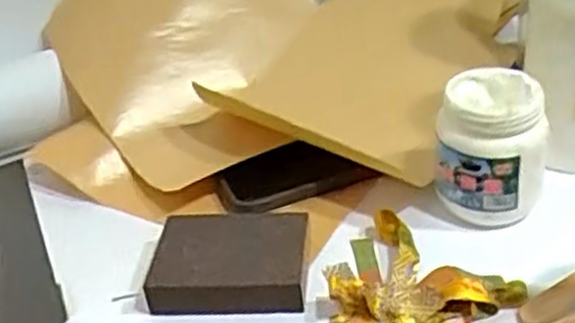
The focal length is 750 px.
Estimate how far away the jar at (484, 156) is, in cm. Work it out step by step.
Edge pixels: (491, 67), (491, 227)
True span ≈ 11.2 cm
Span in the image = 227 - 67 = 160 px
Distance from the camera = focal length × true span / span in the image = 750 × 11.2 / 160 = 52.5 cm
